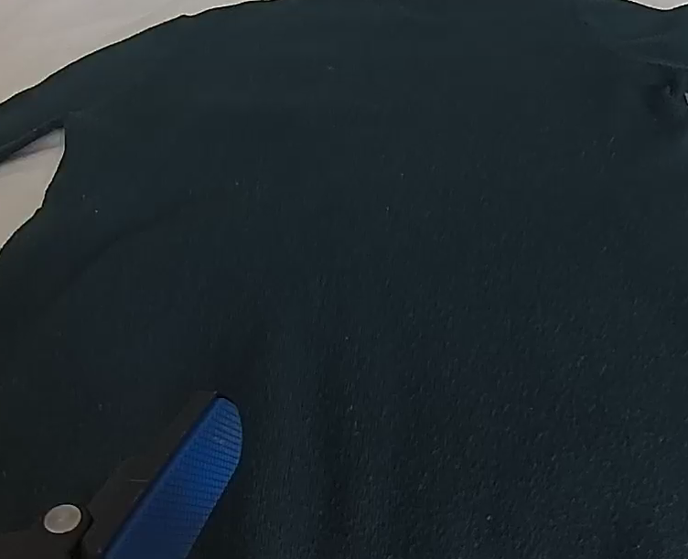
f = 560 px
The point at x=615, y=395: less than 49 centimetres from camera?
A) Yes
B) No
A
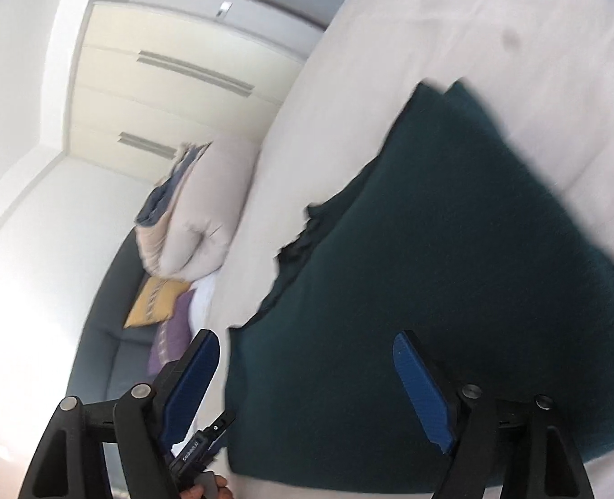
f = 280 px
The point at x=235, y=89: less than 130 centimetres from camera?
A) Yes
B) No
B
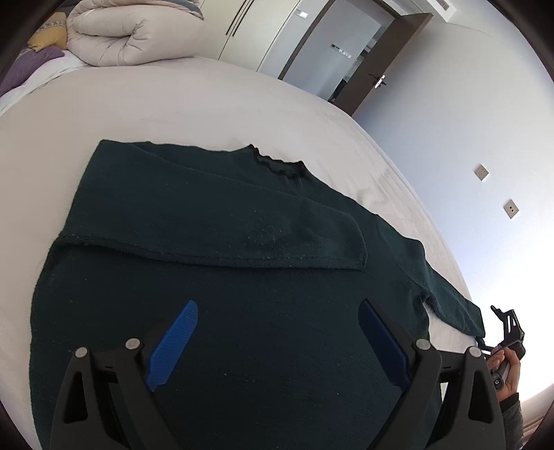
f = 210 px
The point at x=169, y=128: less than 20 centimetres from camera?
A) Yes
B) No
B
